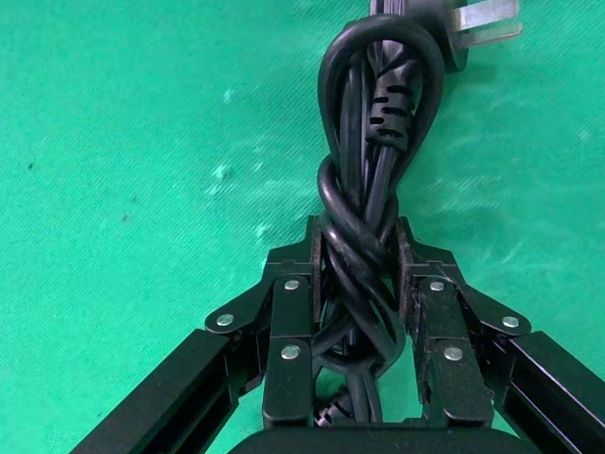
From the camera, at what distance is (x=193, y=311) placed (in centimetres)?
19.7

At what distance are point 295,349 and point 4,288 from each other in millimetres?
181

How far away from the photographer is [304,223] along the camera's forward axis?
0.179 m

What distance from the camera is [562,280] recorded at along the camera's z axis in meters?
0.165

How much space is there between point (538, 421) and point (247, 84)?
149mm

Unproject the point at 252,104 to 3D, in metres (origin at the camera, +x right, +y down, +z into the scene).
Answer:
(-0.020, -0.049, 0.173)

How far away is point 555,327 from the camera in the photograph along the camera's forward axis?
0.170 m

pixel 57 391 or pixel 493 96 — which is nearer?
pixel 493 96

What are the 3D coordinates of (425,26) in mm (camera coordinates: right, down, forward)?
(39, -64, 133)

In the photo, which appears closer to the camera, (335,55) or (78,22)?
(335,55)

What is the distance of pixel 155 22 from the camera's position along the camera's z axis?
17.3 centimetres

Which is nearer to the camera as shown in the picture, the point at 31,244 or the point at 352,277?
the point at 352,277

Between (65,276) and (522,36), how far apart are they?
21.9 cm

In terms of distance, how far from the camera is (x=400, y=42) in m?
0.128

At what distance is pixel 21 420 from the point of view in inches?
8.93

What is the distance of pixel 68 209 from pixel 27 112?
44 millimetres

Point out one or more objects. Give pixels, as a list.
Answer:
- power cord (373, 116)

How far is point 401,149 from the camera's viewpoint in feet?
0.450
